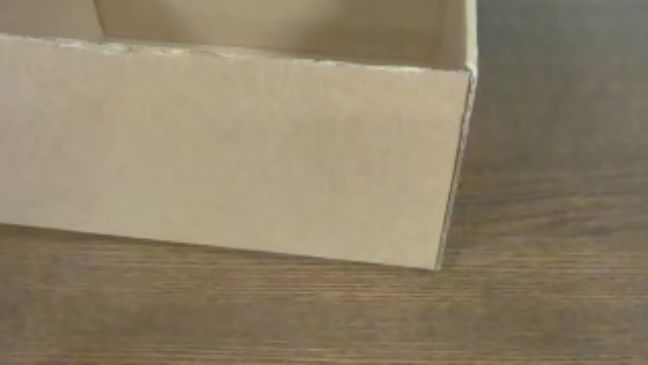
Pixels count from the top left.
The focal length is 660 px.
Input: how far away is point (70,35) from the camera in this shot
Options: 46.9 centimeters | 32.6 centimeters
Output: 32.6 centimeters
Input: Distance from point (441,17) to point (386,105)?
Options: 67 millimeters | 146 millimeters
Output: 146 millimeters
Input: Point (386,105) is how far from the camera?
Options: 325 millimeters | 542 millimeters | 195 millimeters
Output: 195 millimeters
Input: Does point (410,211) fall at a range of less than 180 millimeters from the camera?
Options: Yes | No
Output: No
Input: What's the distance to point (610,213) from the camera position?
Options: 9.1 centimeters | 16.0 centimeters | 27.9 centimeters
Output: 27.9 centimeters
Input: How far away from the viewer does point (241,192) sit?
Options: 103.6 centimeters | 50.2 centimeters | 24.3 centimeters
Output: 24.3 centimeters
